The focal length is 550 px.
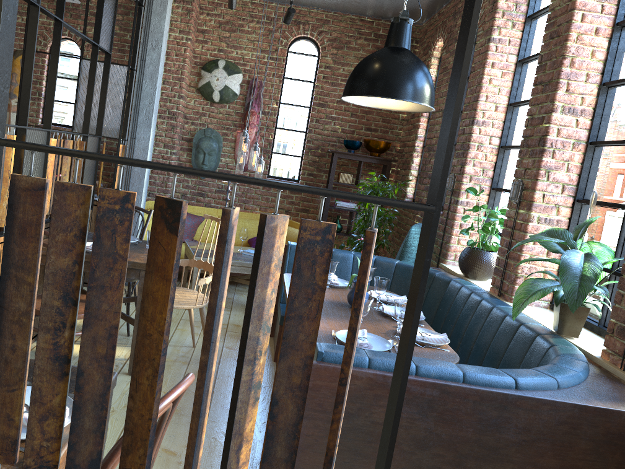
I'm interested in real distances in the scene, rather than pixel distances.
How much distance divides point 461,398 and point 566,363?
644 mm

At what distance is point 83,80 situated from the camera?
15.6 feet

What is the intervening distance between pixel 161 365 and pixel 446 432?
1.40m

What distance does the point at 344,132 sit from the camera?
6768 mm

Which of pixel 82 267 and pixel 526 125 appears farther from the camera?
pixel 526 125

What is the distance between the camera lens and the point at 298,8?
6.52 meters

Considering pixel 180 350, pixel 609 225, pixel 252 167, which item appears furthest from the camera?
pixel 252 167

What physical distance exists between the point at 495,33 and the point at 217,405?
3507 millimetres

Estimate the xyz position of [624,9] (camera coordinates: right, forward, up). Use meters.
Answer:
(1.77, 3.27, 1.29)

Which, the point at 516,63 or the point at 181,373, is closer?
the point at 181,373

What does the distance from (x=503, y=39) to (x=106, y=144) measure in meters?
4.57

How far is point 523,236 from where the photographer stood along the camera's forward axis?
344cm

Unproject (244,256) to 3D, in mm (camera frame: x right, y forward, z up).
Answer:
(-647, 5150, -212)

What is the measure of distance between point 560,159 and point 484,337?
3.77ft

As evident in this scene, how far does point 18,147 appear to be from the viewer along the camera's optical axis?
32.2 inches

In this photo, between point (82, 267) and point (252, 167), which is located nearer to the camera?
point (82, 267)

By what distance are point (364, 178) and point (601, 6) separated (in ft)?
12.4

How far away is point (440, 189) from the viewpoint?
2.91 feet

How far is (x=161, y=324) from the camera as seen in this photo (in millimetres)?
884

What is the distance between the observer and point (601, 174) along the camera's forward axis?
328cm

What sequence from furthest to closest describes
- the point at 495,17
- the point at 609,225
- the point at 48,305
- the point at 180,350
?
1. the point at 495,17
2. the point at 180,350
3. the point at 609,225
4. the point at 48,305

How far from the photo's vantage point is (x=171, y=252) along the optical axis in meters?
0.87

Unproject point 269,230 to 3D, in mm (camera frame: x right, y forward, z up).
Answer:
(-70, 877, 6)
